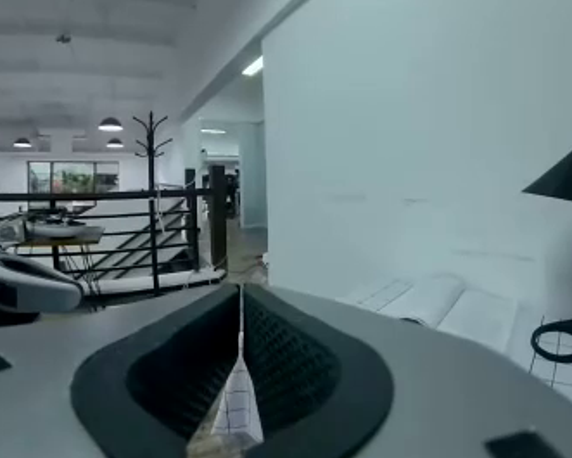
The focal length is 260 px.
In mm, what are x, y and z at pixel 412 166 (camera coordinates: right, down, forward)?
(453, -201, 886)

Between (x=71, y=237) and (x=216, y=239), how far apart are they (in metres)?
1.619

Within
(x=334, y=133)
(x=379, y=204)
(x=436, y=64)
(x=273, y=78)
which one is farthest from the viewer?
(x=273, y=78)

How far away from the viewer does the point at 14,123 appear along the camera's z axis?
323.6 cm

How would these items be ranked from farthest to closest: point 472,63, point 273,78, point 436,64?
point 273,78
point 436,64
point 472,63

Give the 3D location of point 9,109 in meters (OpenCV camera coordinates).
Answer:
(-5.557, -2.032, 3.093)

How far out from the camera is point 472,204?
74.2 centimetres

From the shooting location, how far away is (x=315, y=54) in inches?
44.90

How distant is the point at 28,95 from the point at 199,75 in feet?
14.073

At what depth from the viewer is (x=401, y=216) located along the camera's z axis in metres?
0.960

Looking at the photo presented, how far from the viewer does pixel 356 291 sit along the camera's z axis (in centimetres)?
91.6

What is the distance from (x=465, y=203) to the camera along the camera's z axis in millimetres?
758

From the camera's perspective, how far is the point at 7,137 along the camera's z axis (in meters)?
3.238

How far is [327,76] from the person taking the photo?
1.114m

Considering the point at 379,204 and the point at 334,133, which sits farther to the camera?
the point at 334,133

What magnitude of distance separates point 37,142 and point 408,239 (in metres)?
6.253

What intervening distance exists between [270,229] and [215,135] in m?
3.365

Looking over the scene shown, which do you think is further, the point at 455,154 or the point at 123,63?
the point at 123,63

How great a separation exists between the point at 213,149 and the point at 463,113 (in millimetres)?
4399

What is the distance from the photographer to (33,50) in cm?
242.1

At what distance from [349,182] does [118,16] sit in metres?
3.921

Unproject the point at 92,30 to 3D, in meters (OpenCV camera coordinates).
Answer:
(-2.877, -2.839, 2.448)

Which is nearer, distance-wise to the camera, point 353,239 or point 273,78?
point 353,239
